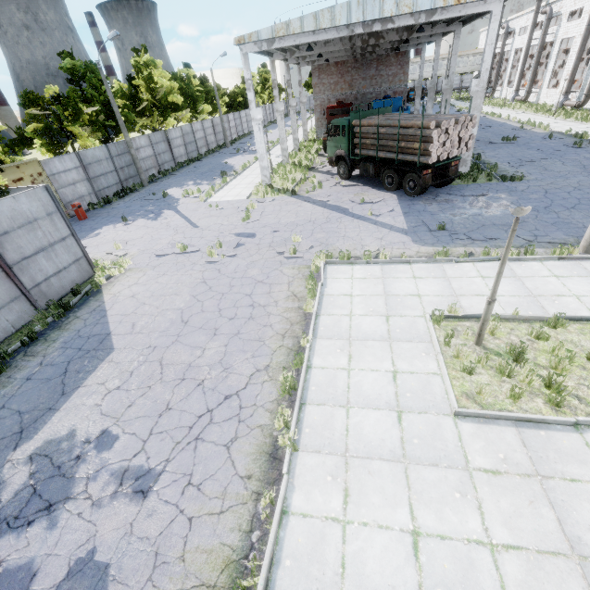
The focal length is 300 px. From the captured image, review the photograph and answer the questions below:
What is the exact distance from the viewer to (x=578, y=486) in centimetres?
456

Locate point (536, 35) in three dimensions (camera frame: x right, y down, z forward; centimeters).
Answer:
(3411, -3661, 4178)

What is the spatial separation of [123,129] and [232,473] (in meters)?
28.2

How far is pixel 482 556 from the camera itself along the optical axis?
13.3 ft

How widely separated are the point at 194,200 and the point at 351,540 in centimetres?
2091

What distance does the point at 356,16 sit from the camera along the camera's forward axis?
49.6ft

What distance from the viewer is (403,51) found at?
31429mm

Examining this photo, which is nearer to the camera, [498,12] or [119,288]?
[119,288]

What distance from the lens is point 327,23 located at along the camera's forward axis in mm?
15465

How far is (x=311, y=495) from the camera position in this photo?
4874 millimetres

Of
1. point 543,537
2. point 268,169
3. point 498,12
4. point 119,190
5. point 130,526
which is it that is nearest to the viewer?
point 543,537

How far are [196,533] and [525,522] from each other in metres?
4.89

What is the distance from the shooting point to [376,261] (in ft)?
35.2

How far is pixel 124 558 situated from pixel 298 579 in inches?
105

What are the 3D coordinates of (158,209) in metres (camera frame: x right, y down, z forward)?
(-9.14, -5.73, 19.88)

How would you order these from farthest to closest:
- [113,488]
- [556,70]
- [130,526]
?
[556,70] → [113,488] → [130,526]

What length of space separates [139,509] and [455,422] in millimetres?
5807

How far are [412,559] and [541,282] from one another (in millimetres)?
8393

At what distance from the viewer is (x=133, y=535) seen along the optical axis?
4704 millimetres

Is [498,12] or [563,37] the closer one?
[498,12]

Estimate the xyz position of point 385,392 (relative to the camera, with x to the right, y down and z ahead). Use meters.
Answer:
(1.93, 2.07, 6.32)

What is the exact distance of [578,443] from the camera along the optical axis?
16.6 feet

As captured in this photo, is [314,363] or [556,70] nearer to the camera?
[314,363]
